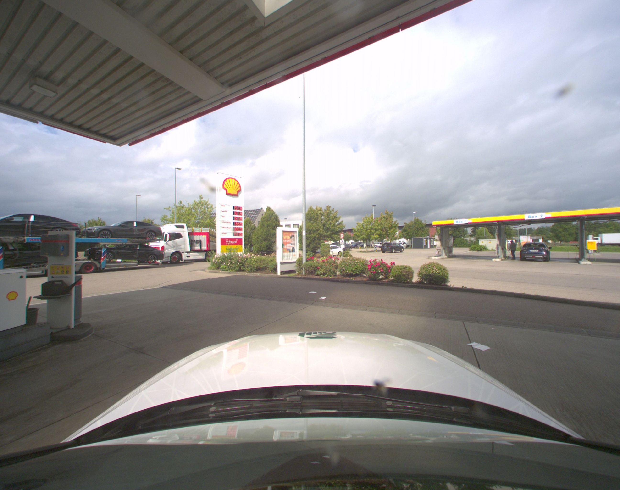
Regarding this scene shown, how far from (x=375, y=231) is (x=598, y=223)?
2465 centimetres

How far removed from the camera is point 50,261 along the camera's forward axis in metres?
4.22

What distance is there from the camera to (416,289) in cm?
786

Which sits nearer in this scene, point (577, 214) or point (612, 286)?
point (612, 286)

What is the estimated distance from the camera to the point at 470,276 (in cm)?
1184

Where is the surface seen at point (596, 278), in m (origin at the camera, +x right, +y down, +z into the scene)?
(12.63, 1.55, 10.39)

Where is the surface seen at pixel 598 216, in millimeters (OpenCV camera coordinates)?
(22012, -2108, 18002)

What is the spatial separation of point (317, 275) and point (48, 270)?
926cm

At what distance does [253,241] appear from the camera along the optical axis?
112ft

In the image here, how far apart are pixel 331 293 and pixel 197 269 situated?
14.2 meters

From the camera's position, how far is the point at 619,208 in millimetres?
14795

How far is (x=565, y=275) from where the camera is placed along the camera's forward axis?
37.0ft

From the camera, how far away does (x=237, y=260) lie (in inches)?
567

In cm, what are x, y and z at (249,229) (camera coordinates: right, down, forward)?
(-1075, -225, 3828)

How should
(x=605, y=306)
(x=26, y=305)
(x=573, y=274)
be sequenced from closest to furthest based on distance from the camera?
1. (x=26, y=305)
2. (x=605, y=306)
3. (x=573, y=274)

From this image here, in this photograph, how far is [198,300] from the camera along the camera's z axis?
23.6 feet

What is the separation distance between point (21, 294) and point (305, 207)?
1002cm

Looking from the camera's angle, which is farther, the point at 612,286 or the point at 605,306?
the point at 612,286

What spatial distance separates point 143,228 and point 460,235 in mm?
78243

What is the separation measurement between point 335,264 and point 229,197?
10.9m

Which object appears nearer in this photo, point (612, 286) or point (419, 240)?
point (612, 286)

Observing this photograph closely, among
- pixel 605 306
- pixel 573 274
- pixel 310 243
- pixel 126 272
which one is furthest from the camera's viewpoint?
pixel 310 243

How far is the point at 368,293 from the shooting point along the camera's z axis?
24.2 feet
